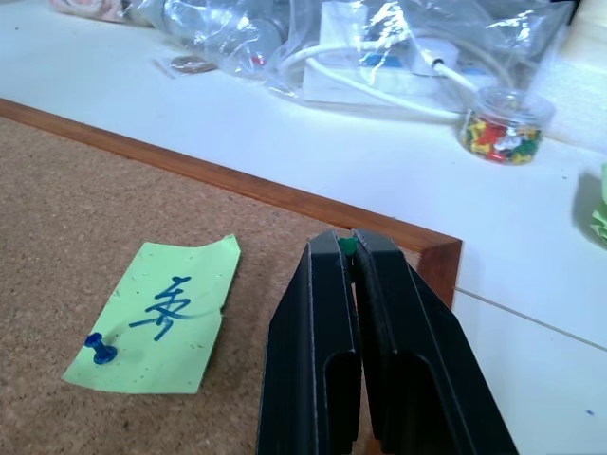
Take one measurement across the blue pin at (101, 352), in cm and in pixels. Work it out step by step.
Actual size ~ 1.2 cm
Edges: (87, 337), (110, 361)
Apparent size = sqrt((110 - 87)**2 + (361 - 337)**2) = 33 px
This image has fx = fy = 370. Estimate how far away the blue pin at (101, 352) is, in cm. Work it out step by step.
Depth = focal length * actual size / apparent size = 370 * 1.2 / 33 = 13.5 cm
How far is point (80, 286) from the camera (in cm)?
15.7
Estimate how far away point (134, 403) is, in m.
0.123
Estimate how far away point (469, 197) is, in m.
0.240
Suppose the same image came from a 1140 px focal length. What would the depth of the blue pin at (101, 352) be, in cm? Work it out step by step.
Depth = focal length * actual size / apparent size = 1140 * 1.2 / 33 = 41.5 cm
